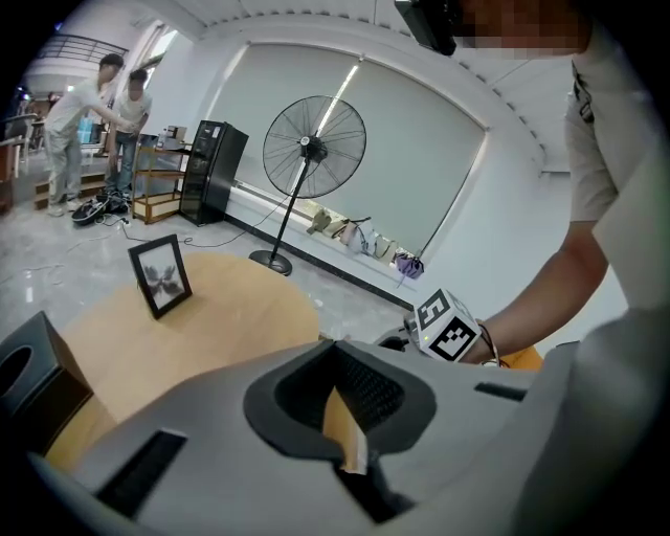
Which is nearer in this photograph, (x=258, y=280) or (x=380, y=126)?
(x=258, y=280)

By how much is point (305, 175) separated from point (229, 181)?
1068 mm

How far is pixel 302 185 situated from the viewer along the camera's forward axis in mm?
1162

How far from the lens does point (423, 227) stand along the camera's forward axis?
5.814ft

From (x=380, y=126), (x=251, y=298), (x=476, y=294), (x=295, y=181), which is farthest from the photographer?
(x=476, y=294)

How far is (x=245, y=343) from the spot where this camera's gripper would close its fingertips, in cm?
30.4

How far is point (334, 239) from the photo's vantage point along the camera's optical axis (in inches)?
67.52

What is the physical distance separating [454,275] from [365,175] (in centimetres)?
164.5

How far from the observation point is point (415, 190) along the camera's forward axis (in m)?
1.629

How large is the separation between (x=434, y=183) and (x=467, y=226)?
632mm

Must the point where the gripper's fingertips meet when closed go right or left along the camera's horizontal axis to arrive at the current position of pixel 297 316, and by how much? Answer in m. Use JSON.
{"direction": "left", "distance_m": 0.118}

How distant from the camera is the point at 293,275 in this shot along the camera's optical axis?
1.468 m

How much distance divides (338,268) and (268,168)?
124.7cm

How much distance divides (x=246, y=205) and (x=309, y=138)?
1.144 meters

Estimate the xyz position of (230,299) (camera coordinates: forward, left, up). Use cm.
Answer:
(37.2, 28.1, -10.2)

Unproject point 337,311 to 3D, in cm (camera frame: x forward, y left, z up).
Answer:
(131.1, -1.8, -42.2)

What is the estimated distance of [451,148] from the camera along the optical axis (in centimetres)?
138.5

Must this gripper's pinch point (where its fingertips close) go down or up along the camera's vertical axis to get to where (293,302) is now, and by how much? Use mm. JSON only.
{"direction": "down", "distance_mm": 74}

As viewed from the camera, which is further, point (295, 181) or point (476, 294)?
point (476, 294)

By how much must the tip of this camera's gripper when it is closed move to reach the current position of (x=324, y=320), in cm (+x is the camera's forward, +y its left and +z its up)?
(101.8, 9.3, -38.4)

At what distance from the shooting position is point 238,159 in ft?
4.607

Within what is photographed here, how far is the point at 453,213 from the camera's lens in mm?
1566

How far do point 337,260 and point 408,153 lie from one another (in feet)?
4.894

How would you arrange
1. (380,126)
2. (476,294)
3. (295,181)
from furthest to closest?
(476,294) > (380,126) > (295,181)

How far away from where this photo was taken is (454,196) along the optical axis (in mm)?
1587

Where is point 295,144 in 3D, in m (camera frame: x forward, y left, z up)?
(0.954, 0.283, 0.837)

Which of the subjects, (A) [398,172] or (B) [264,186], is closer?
(A) [398,172]
